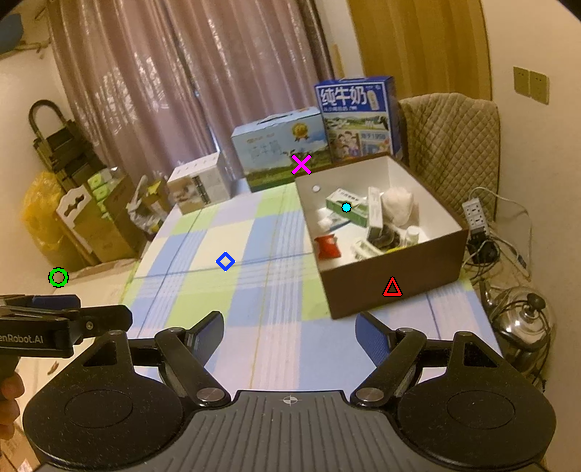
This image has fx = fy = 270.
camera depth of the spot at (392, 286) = 403mm.
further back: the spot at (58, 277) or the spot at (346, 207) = The spot at (58, 277).
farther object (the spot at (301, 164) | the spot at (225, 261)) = The spot at (301, 164).
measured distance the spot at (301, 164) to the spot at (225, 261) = 387mm.
